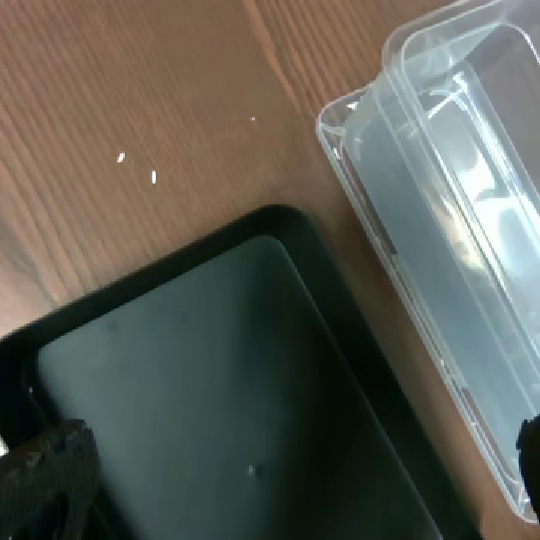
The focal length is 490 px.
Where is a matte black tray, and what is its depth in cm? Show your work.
Location: (213, 360)
Edge pixels: (93, 514), (384, 361)
Span in pixels = √((384 - 93)² + (514 - 361)²) = 329 px
True span ≈ 18.9 cm
Distance from the camera = focal length × true span / span in pixels = 490 × 18.9 / 329 = 28.1 cm
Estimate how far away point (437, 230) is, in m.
0.275
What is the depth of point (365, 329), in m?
0.311
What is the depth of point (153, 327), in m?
0.284
